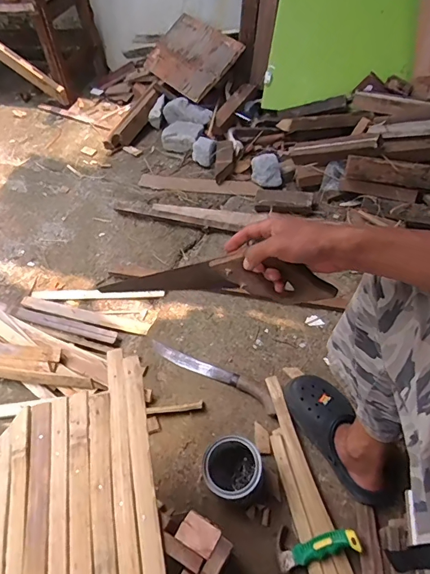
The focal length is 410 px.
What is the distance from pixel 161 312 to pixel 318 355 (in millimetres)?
428

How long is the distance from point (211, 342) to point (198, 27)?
124.2cm

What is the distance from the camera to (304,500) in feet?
2.65

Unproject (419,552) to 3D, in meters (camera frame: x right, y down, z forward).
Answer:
(0.241, 0.313, 0.488)

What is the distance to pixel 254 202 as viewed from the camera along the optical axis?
1324mm

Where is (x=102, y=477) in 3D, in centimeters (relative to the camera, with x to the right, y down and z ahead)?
(-16.2, 27.4, 59.6)

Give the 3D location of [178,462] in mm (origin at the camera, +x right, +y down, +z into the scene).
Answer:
(-78, 377, 887)

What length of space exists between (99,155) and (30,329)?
2.491 feet

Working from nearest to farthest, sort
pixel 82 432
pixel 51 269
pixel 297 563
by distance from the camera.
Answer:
pixel 82 432, pixel 297 563, pixel 51 269

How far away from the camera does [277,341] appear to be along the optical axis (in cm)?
103.7

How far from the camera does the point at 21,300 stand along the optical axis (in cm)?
117.5

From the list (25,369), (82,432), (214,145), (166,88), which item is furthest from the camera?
(166,88)

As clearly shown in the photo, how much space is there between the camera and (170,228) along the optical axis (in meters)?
1.31

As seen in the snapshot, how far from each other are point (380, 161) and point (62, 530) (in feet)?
3.78

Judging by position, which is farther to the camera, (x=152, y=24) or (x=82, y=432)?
(x=152, y=24)

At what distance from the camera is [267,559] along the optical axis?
76.1cm

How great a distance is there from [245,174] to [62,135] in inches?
30.87

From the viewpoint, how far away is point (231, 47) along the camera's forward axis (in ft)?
4.68

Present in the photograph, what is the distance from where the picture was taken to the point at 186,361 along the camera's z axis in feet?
3.34

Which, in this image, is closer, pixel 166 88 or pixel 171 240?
pixel 171 240

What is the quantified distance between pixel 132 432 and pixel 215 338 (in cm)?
45.1

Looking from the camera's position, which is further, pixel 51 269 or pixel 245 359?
pixel 51 269

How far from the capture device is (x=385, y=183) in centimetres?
122.0
